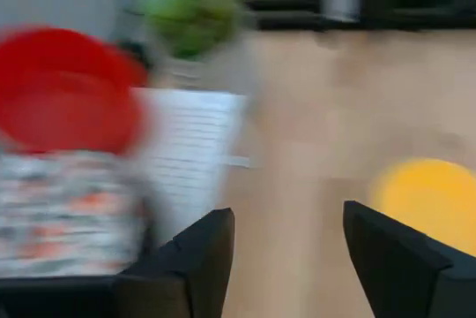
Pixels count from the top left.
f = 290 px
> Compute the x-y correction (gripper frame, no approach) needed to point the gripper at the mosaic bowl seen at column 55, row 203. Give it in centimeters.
Left 15.2 centimeters; down 3.9 centimeters
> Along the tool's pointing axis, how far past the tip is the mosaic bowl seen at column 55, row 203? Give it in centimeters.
7.8 centimeters
